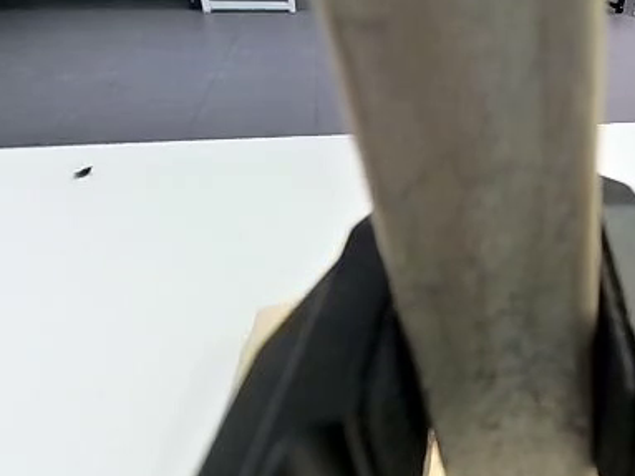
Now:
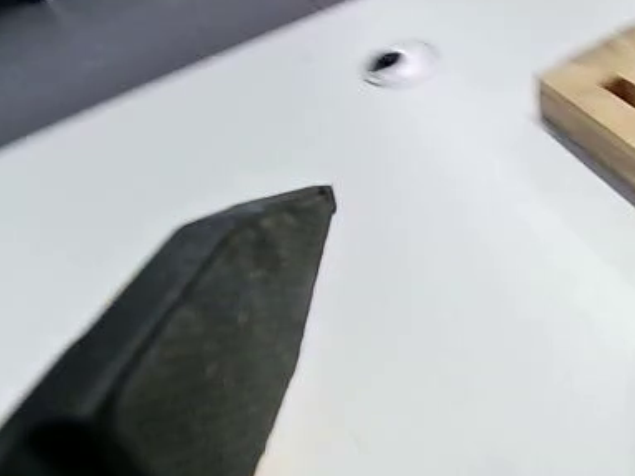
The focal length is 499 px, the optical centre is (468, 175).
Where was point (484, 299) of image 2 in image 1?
hidden
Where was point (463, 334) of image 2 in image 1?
hidden
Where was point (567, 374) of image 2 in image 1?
hidden
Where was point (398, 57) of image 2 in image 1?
hidden
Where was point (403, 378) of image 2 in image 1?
hidden
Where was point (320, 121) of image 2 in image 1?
hidden
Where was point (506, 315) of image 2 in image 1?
hidden
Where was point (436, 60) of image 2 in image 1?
hidden
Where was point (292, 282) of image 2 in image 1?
on the gripper
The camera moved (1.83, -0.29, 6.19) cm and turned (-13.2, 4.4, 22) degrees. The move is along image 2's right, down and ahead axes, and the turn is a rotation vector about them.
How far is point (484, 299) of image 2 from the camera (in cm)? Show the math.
Same point in image 1: hidden, so can't triangulate
Depth ≈ 22.2 cm
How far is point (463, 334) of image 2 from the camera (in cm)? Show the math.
Same point in image 1: hidden, so can't triangulate
Depth ≈ 21.2 cm
